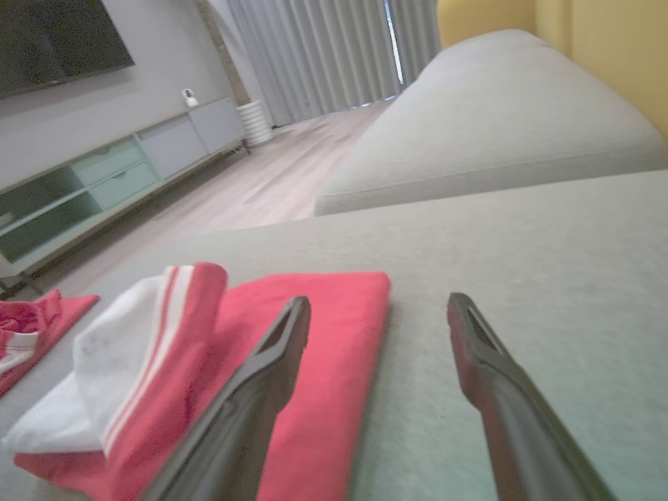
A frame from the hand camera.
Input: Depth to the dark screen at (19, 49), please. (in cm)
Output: It's about 203.8 cm away.
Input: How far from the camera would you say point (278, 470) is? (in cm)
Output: The depth is 12.7 cm.
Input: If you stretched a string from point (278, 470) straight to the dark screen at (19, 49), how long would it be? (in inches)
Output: Somewhere around 110.3 in.
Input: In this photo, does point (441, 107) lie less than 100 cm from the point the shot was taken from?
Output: yes
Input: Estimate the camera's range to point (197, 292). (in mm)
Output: Its depth is about 186 mm.
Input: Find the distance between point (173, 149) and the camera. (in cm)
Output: Depth: 254.7 cm.
